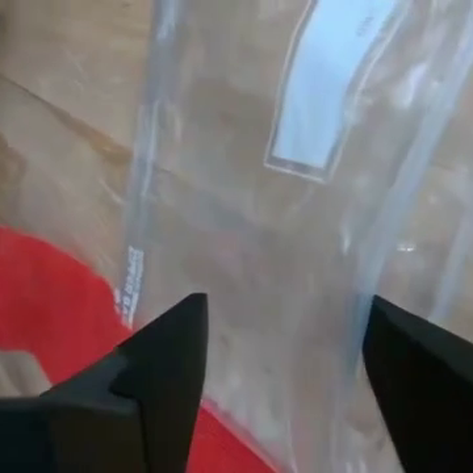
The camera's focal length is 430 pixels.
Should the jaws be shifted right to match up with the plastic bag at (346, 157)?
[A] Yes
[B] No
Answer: A
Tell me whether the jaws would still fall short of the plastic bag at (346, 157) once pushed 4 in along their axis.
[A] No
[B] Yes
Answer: A
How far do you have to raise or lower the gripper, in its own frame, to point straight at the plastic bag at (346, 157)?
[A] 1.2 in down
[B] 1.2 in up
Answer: B
